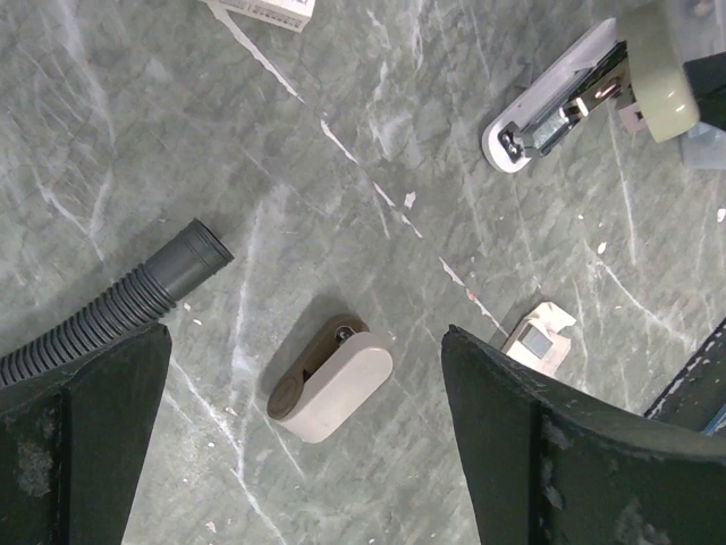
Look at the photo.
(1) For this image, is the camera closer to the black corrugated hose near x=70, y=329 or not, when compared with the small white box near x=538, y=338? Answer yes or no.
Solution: yes
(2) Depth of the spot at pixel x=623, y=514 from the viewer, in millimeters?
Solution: 62 millimeters.
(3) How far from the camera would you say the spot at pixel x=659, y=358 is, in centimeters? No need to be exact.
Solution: 37 centimeters or so.
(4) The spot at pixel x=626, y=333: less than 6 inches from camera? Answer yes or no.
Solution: no
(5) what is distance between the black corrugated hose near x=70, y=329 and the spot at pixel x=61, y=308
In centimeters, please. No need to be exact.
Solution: ~2 centimeters
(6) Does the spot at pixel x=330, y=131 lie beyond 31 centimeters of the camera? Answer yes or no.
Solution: no
